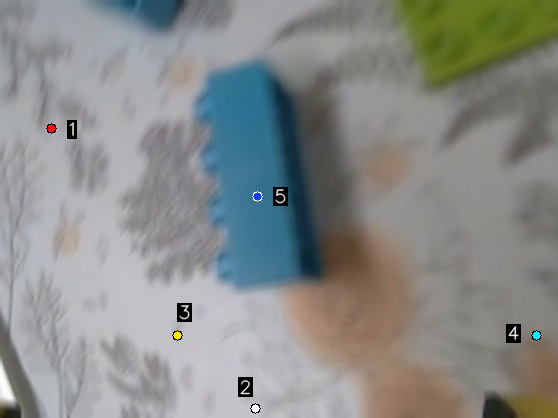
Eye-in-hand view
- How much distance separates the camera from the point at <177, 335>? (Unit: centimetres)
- 20.9 cm.
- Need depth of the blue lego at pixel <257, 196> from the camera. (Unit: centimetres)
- 17.5 cm.
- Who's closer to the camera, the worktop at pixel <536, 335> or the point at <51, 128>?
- The worktop at pixel <536, 335>.
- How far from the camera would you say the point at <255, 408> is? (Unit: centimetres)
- 19.9 cm.
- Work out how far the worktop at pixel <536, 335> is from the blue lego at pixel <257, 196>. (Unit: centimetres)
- 8.6 cm.
